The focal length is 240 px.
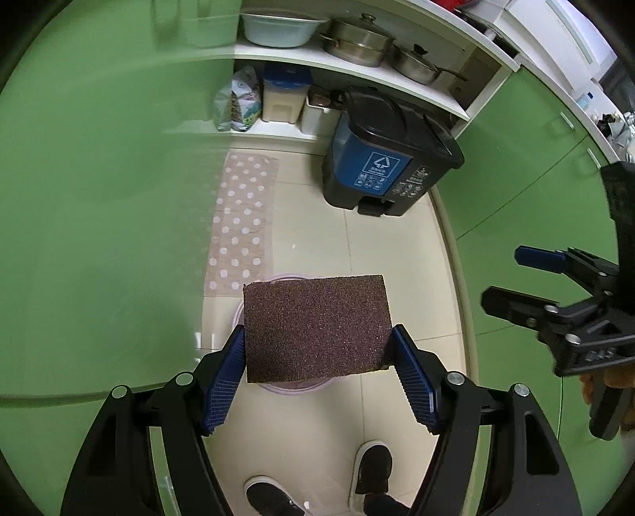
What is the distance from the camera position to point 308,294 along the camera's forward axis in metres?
0.114

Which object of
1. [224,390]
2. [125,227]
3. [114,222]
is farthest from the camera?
[125,227]

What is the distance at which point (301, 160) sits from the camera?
0.935 meters

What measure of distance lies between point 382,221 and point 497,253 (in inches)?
18.03

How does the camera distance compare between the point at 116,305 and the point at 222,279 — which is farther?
the point at 222,279

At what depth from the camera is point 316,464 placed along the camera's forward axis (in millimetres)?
551

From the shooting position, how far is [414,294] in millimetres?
840

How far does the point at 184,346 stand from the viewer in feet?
1.393

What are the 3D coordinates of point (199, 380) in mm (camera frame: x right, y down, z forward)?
(-42, 39, 72)

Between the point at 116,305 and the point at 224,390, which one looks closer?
the point at 224,390

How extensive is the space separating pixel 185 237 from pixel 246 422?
1.659 ft

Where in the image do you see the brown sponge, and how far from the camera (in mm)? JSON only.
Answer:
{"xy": [316, 328], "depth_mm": 109}

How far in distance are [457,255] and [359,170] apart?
0.549 metres

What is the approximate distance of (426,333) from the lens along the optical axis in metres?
0.794

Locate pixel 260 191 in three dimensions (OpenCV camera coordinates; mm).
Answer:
(-214, -278, 831)

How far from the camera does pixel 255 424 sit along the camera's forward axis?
1.840ft

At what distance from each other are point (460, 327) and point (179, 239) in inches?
38.56

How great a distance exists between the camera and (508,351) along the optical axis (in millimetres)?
602
